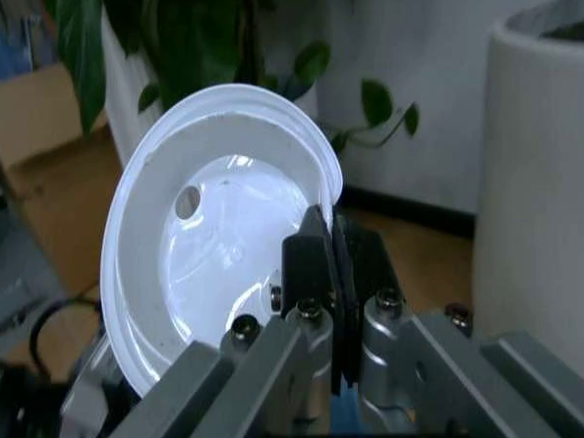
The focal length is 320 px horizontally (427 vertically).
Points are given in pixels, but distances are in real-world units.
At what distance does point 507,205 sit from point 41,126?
3.654 feet

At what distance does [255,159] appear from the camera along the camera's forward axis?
0.164m

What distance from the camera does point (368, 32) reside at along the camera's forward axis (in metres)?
0.915

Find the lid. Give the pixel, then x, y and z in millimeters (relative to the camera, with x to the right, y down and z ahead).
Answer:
[212, 268], at (-40, 19, 159)

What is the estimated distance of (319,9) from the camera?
3.245 feet

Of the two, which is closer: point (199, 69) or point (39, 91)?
point (199, 69)

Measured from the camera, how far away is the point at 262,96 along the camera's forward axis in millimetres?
157

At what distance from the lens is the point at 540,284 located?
34.8 centimetres

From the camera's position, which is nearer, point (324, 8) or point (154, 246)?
point (154, 246)

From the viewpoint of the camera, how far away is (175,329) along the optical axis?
153 mm

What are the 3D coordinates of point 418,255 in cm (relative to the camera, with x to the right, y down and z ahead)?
(36.2, 8.0, 91.0)

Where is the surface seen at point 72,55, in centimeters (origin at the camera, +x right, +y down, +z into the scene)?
(-36.4, -20.3, 52.0)

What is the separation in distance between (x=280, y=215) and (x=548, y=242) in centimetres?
32.3

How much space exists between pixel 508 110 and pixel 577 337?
19.3cm

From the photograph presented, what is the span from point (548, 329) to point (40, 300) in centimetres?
136.9

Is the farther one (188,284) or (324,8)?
(324,8)

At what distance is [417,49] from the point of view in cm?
83.9

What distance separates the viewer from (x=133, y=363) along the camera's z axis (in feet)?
0.472
